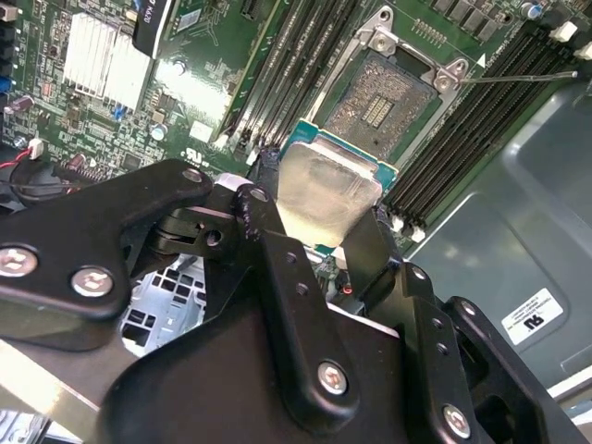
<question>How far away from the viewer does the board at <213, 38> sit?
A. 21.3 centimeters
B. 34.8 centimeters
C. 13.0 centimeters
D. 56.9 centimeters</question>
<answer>A. 21.3 centimeters</answer>
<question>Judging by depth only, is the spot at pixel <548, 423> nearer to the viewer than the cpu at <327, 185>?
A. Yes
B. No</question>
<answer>A. Yes</answer>
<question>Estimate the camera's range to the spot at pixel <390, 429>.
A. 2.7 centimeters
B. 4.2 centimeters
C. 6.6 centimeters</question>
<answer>C. 6.6 centimeters</answer>
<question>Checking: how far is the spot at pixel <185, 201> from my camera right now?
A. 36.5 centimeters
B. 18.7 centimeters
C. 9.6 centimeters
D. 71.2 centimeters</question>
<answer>C. 9.6 centimeters</answer>
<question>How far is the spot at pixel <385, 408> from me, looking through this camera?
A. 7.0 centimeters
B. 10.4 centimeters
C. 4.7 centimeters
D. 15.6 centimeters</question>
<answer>A. 7.0 centimeters</answer>
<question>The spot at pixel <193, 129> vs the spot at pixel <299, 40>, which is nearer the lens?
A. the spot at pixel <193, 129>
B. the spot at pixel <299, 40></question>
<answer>B. the spot at pixel <299, 40></answer>
